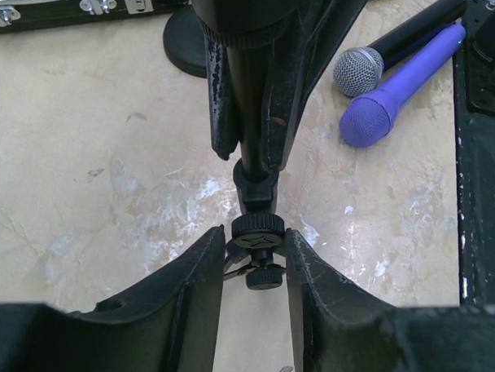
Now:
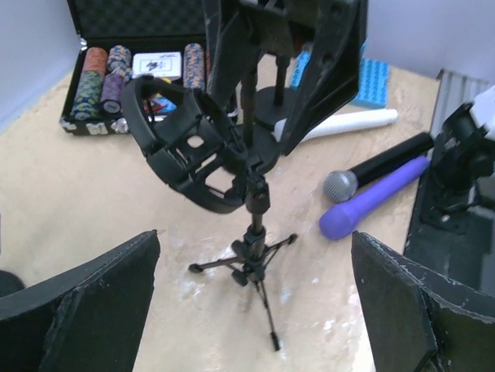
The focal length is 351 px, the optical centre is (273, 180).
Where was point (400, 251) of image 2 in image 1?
[452, 152]
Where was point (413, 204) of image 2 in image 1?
[452, 89]
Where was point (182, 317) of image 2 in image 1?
hidden
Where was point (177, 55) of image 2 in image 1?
out of view
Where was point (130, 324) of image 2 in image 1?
on the gripper
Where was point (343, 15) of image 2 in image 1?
moved
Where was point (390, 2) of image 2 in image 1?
out of view
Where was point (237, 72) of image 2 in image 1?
moved
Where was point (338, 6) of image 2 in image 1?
moved
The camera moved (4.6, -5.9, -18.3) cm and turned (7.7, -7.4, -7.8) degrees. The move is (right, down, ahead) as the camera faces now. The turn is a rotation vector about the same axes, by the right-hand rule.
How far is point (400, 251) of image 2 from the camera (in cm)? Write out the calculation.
Match in image 1: (452, 152)
Lens distortion: small
Without the rotation = (452, 152) rotated by (-7.7, 7.4, 7.8) degrees = (513, 229)
Parallax in x = 513 - 400 = 113 px
Pixels from centre = 513 - 273 = 240 px
Depth = (focal length × move right - pixels from centre × move ahead) / parallax = (351 × 4.6 - 240 × (-18.3)) / 113 = (1614.6 - (-4392)) / 113 = 6006.6 / 113 = 53.2 cm
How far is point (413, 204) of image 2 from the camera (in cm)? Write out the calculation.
Match in image 1: (452, 89)
Lens distortion: small
Without the rotation = (452, 89) rotated by (-7.7, 7.4, 7.8) degrees = (517, 162)
Parallax in x = 517 - 413 = 104 px
Pixels from centre = 517 - 273 = 244 px
Depth = (focal length × move right - pixels from centre × move ahead) / parallax = (351 × 4.6 - 244 × (-18.3)) / 104 = (1614.6 - (-4465.2)) / 104 = 6079.8 / 104 = 58.5 cm
